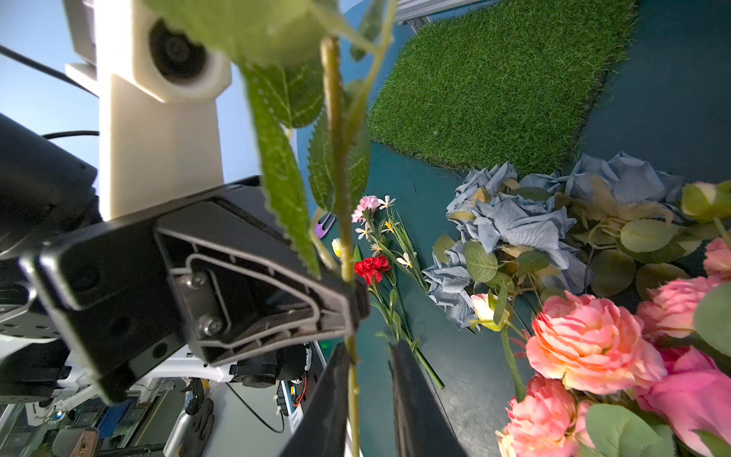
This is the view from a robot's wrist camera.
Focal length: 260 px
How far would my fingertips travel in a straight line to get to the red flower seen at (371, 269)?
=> Something like 34.8 centimeters.
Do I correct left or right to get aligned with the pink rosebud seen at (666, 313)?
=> Right.
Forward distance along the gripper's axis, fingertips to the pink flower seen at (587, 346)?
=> Estimated 5.8 centimeters.
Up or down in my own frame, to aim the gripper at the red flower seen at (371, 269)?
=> In the tool frame, the vertical direction toward the red flower seen at (371, 269) is down.
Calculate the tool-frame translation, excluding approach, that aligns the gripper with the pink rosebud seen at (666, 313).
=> It's 21.5 centimeters to the right and 5.5 centimeters down in the gripper's frame.
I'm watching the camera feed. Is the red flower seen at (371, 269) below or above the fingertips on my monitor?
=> The red flower seen at (371, 269) appears above the fingertips in the image.
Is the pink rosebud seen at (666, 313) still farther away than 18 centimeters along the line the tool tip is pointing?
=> Nope.
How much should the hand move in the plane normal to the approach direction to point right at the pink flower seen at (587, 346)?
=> To line the gripper up with the pink flower seen at (587, 346) in its own frame, it should move 14.6 centimeters to the right and 6.3 centimeters down.
